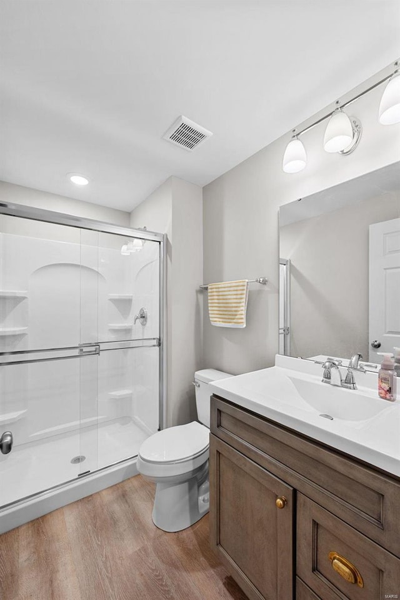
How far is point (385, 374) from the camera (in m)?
1.021
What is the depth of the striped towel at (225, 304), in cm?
187.4
